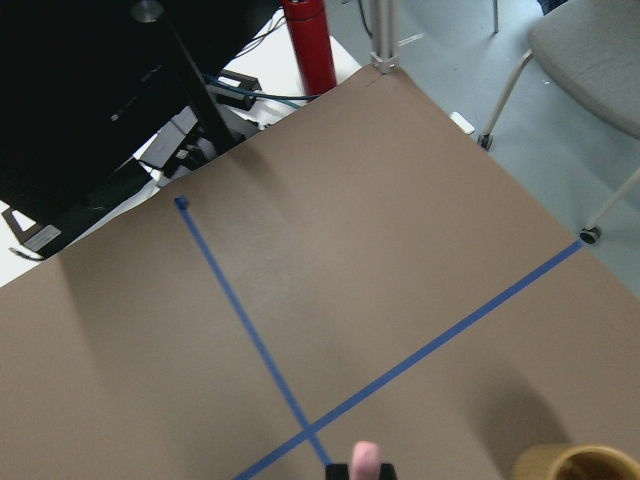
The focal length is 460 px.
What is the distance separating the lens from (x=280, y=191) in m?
0.66

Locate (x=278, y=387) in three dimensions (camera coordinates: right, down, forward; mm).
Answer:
(-51, 177, 549)

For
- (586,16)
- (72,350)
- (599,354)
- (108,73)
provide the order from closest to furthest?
1. (599,354)
2. (108,73)
3. (72,350)
4. (586,16)

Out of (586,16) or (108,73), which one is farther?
(586,16)

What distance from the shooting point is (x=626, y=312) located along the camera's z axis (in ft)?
1.73

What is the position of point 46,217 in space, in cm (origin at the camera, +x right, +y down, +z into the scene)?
(-38.4, -2.9, 64.5)

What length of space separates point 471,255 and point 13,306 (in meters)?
0.63

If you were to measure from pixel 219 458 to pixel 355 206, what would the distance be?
35.3cm

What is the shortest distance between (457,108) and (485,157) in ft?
3.80

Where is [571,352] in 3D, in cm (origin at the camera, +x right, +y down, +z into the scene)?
(28.1, 12.8, 51.9)

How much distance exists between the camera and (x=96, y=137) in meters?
0.62

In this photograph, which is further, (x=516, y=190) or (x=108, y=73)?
(x=516, y=190)

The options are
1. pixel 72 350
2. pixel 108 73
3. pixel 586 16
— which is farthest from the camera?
pixel 586 16

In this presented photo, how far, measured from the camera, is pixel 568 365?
0.51 m

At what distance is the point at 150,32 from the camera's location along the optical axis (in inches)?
20.36

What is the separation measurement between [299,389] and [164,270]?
0.818 ft

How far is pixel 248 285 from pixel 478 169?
13.70 inches

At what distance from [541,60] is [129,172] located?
1.06 meters

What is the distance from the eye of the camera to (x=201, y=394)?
558 mm

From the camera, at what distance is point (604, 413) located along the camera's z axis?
48.9 centimetres

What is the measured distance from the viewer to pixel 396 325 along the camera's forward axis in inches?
22.02

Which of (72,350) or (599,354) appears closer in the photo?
(599,354)

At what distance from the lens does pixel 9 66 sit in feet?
1.56
